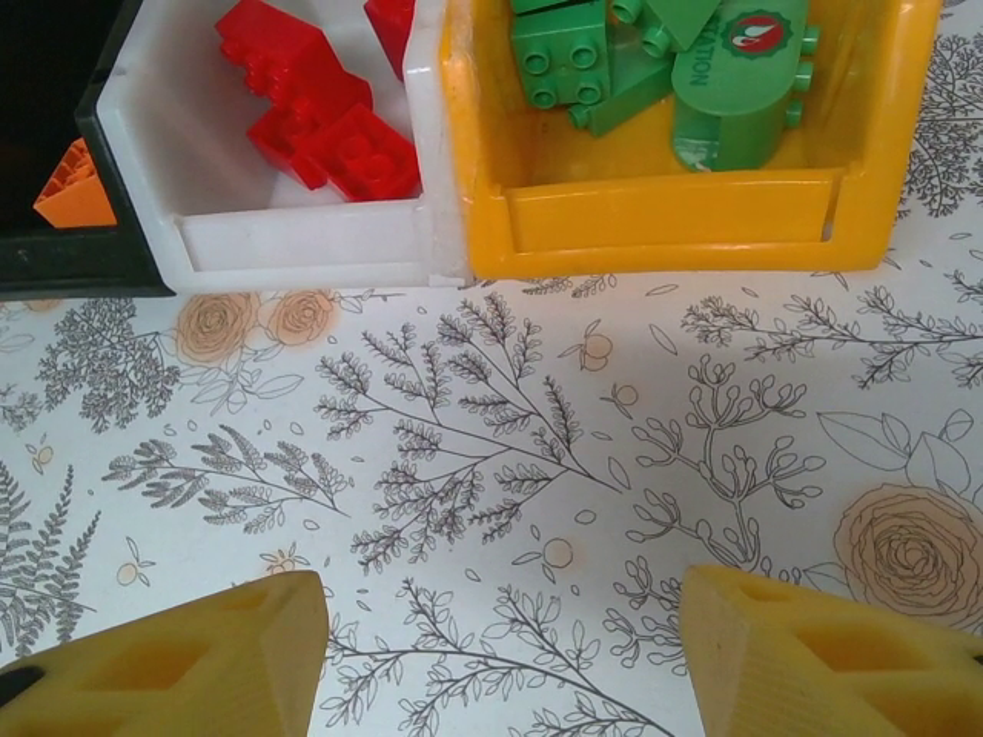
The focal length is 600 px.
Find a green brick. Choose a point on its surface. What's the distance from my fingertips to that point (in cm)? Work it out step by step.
Where the fingertips would meet: pixel (503, 596), depth ≈ 9.3 cm
Green brick: pixel (558, 42), depth ≈ 19.7 cm
Forward = object depth - fingertip depth = 19.7 - 9.3 = 10.4 cm
Right of the fingertips ≈ 1.9 cm
Down from the fingertips ≈ -14.3 cm
Total distance = sqrt(forward^2 + right^2 + down^2) = sqrt(10.4^2 + 1.9^2 + (-14.3)^2) = 17.8 cm
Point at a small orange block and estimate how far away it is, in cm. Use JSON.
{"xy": [72, 200], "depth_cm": 24.5}
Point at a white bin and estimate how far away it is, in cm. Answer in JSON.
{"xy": [231, 226], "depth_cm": 20.9}
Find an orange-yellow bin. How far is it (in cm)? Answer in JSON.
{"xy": [561, 200], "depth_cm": 17.6}
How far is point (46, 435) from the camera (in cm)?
25.4
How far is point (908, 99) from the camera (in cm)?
14.3
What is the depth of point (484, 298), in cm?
22.4
